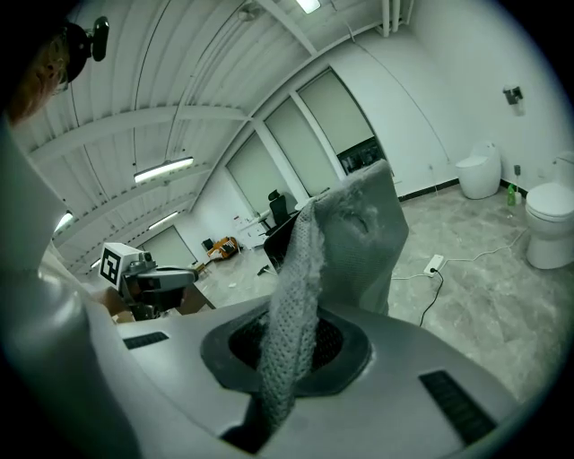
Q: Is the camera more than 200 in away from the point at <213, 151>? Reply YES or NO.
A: NO
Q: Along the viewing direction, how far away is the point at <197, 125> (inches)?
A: 70.5 in
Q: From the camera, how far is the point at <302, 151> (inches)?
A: 95.9 in
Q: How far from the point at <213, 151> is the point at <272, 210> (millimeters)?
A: 2167 mm
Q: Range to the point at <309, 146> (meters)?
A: 2.326 m
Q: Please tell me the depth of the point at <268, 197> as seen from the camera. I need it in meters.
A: 3.141 m
